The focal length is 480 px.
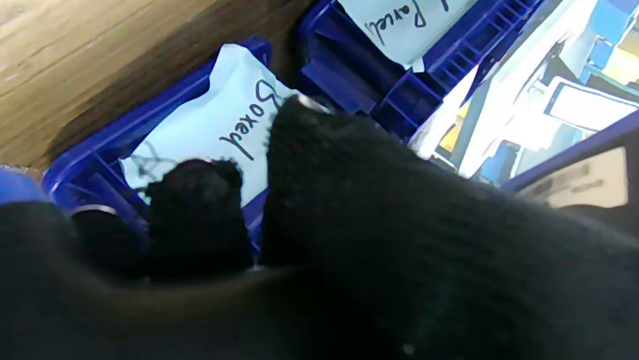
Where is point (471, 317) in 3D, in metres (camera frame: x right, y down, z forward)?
(0.021, 0.019, 0.068)

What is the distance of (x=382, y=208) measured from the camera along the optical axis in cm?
7.9

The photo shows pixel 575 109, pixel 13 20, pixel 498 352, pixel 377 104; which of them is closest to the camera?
pixel 498 352

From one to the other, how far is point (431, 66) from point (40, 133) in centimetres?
28.8

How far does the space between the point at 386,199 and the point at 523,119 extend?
0.70m

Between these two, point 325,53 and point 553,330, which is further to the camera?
point 325,53

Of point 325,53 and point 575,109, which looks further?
point 575,109

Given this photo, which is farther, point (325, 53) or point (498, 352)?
point (325, 53)

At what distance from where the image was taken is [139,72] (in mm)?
301

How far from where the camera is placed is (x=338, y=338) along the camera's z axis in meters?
0.07

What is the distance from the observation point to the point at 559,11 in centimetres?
87.2

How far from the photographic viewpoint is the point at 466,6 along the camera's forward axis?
0.42 meters

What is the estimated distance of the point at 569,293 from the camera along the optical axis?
2.70 inches

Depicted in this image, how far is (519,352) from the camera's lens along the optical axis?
66 mm

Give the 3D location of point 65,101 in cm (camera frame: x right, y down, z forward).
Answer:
(-14.5, -4.5, 26.4)

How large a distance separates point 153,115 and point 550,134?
601mm

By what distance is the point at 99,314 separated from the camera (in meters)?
0.07

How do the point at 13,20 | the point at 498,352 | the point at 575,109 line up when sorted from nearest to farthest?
the point at 498,352, the point at 13,20, the point at 575,109

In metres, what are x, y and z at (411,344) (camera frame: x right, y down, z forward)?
(0.013, 0.024, 0.070)

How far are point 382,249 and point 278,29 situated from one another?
364 millimetres

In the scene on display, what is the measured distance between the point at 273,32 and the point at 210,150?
0.14m

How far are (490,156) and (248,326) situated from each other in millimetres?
660

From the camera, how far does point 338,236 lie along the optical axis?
81 millimetres
